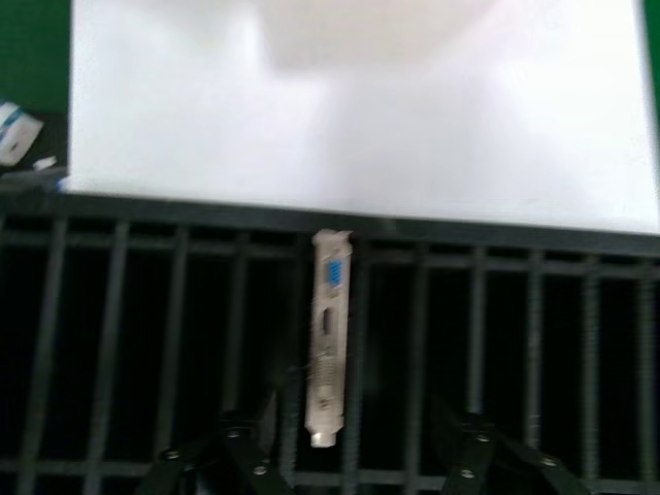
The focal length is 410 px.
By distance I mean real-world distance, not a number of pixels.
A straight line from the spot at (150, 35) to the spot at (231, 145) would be 5.7 inches long.
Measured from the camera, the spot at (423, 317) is 10.4 inches away.
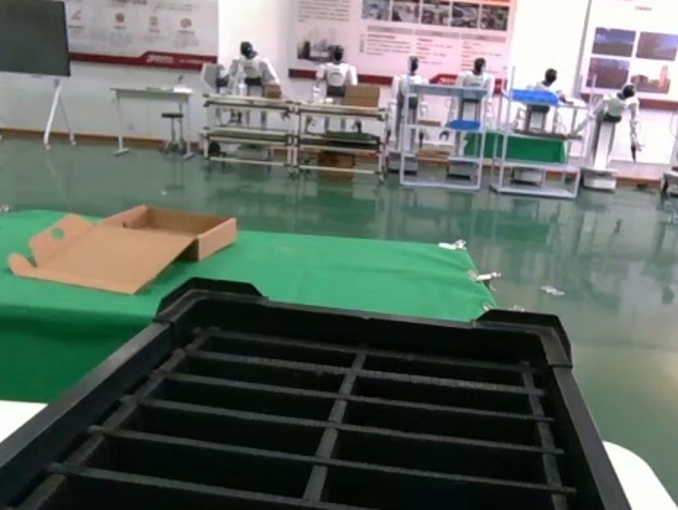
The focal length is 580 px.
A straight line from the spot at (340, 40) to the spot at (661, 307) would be 206.6 inches long.
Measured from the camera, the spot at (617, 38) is 283.9 inches away.
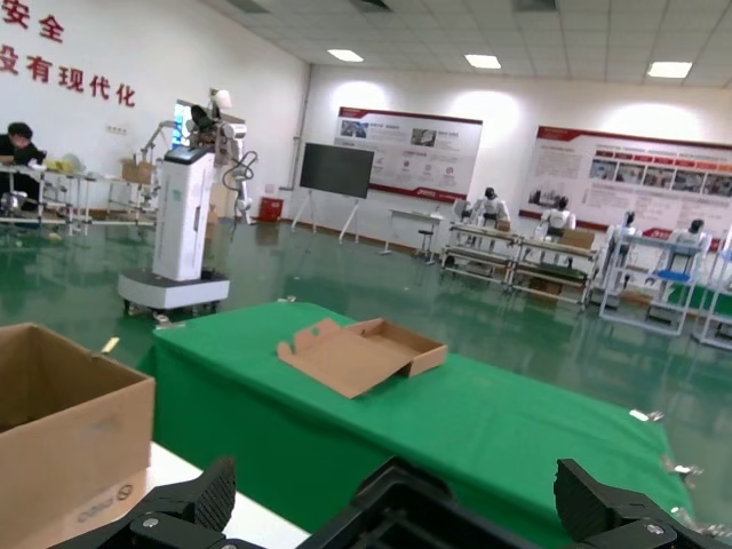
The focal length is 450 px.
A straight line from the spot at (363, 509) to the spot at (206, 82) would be 352.9 inches long.
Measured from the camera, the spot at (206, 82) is 315.6 inches away.
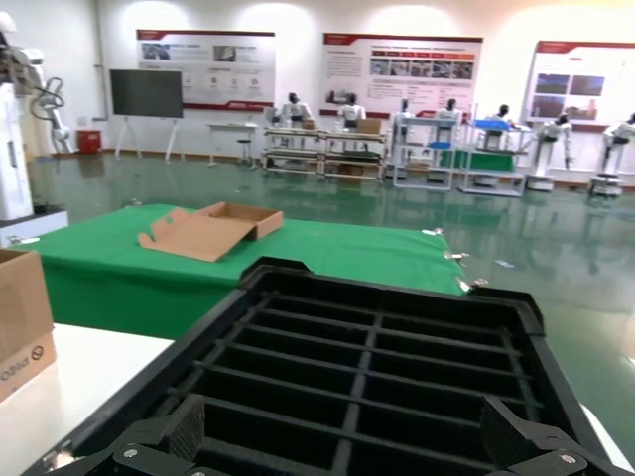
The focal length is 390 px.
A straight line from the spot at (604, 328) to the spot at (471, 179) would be 203.9 inches long.
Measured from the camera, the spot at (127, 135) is 339.3 inches away.
